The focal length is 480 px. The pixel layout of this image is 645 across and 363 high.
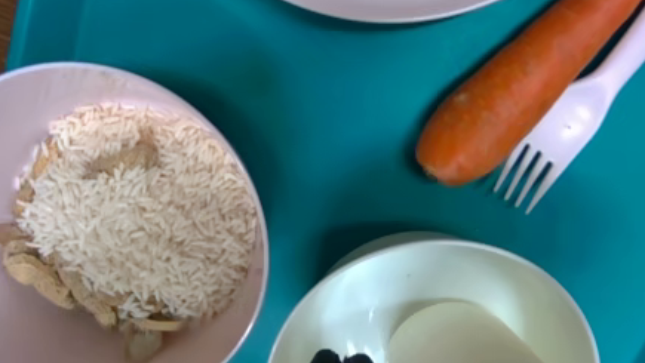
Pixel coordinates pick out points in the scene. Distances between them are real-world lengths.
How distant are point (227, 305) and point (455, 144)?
0.108 m

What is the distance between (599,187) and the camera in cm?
19.4

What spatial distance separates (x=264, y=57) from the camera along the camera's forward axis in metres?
0.193

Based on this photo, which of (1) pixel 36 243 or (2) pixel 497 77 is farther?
(1) pixel 36 243

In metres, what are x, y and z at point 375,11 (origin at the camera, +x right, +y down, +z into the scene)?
(0.019, -0.059, 0.170)

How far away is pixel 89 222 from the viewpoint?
18.2 cm

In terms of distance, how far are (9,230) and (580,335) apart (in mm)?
217

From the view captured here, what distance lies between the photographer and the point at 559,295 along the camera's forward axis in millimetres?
163

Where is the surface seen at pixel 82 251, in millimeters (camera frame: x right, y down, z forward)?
(-90, 26, 182)

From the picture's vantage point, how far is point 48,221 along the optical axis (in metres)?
0.186

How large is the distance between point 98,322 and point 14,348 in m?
0.029

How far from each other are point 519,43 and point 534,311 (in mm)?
100

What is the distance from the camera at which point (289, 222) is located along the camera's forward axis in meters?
0.205

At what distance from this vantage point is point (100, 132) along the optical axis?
7.42 inches

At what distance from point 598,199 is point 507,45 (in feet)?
0.252

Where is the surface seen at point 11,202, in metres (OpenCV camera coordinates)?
(-0.121, 0.008, 0.192)

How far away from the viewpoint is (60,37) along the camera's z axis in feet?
0.626

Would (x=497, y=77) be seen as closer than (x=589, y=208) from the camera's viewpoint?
Yes

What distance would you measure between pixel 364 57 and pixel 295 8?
32 millimetres

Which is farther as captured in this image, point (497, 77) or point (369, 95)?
point (369, 95)

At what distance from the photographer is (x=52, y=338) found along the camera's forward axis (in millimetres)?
185
